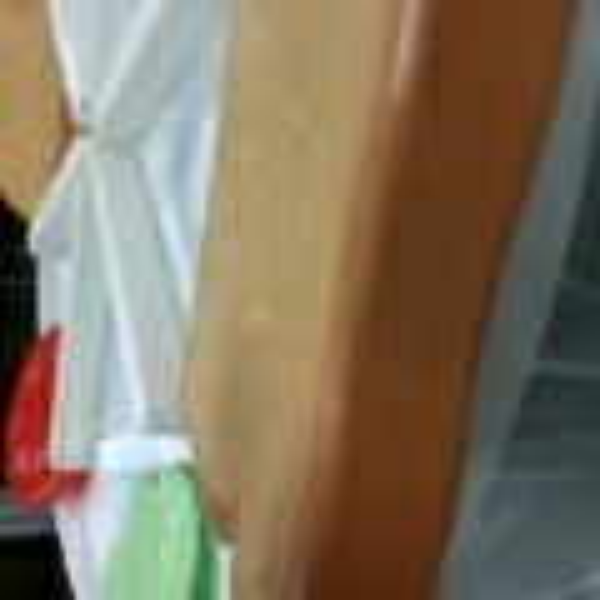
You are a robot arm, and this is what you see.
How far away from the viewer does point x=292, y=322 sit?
The camera is 7.2 centimetres from point x=292, y=322.
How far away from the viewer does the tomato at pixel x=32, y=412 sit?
The camera is 27.2 centimetres from the tomato at pixel x=32, y=412.
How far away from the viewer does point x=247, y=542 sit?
The camera is 7.7 centimetres from point x=247, y=542.
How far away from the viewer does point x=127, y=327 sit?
The camera is 14.8 centimetres from point x=127, y=327.
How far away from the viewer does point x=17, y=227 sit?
The camera is 64.2 centimetres from point x=17, y=227.
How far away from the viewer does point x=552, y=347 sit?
The camera is 12.1 centimetres from point x=552, y=347.
